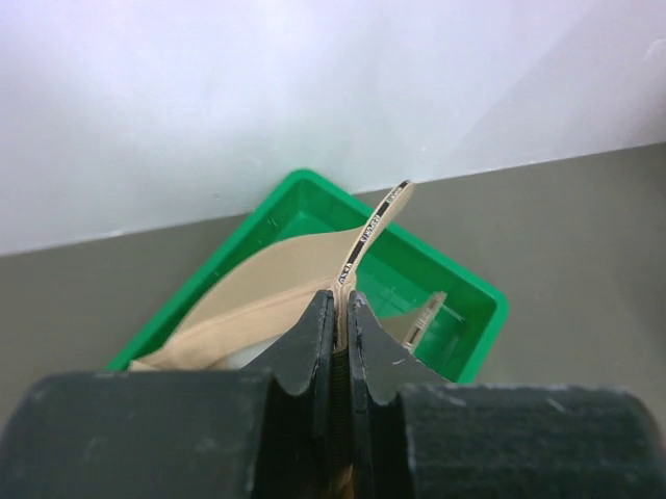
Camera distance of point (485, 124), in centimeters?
42.8 centimeters.
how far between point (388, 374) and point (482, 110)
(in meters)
0.392 meters.
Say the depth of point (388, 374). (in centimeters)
7.7 centimeters.
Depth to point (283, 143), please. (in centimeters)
37.5 centimeters.
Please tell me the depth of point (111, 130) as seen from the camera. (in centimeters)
31.0 centimeters.
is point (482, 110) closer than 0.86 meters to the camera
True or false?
True.
